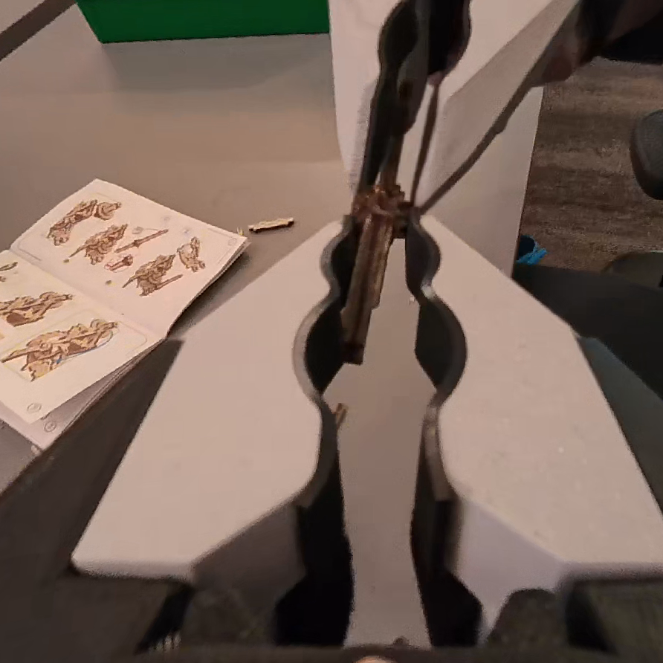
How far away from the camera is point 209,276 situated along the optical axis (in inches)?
15.79

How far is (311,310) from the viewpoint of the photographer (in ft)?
0.332

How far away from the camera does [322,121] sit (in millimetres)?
503

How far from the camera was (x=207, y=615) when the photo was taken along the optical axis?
6.2cm

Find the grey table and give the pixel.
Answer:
(169, 110)

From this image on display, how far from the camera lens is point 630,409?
8.0 centimetres

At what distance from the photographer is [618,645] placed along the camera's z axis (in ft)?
0.186

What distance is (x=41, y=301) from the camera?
16.00 inches

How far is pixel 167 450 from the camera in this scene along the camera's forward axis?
79 millimetres
